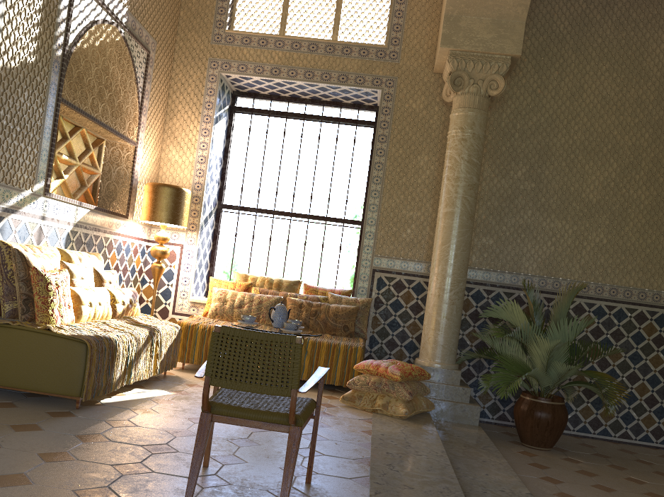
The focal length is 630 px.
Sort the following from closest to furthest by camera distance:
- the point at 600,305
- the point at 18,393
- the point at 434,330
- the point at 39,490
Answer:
the point at 39,490
the point at 18,393
the point at 434,330
the point at 600,305

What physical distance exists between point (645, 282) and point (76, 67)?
9.05 m

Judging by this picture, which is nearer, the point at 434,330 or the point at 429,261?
the point at 434,330

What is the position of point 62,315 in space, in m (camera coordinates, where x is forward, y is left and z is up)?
(6.53, 2.83, -0.71)

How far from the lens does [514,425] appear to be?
33.6ft

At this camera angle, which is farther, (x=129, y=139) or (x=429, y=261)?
(x=429, y=261)

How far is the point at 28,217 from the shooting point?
23.5 ft

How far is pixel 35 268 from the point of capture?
633 centimetres

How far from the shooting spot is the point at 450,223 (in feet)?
31.6

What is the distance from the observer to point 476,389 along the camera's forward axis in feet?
33.9

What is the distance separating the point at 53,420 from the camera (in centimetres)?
569

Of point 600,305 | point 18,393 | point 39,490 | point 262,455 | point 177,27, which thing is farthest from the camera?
point 177,27

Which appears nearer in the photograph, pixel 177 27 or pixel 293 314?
pixel 293 314

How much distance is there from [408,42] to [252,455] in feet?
25.7

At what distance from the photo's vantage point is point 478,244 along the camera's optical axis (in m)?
10.5

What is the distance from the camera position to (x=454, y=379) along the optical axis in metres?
9.40

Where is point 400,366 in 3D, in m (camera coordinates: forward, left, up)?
(8.23, -0.90, -1.56)

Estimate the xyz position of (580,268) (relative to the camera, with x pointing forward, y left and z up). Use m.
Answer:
(10.34, -4.08, -0.33)

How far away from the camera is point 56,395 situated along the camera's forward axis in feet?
20.4

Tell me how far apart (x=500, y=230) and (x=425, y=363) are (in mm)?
2654

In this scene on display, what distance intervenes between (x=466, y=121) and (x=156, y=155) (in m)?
5.18

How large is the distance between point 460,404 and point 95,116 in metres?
6.50

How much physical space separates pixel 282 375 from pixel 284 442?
2096 mm
